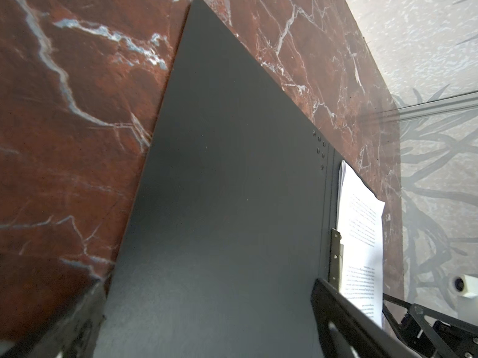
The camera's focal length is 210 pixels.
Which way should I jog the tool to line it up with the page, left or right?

right

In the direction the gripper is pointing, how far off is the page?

about 221 millimetres

